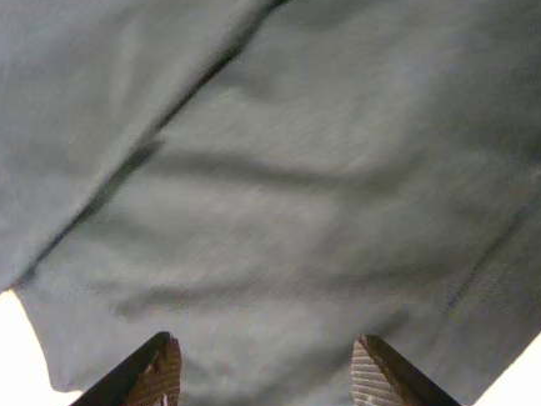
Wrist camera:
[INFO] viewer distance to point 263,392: 224 millimetres
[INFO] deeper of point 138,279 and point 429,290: Point 138,279
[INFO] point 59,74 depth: 212 millimetres
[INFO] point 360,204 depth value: 155 millimetres
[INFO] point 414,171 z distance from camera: 141 millimetres
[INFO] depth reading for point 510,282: 138 millimetres
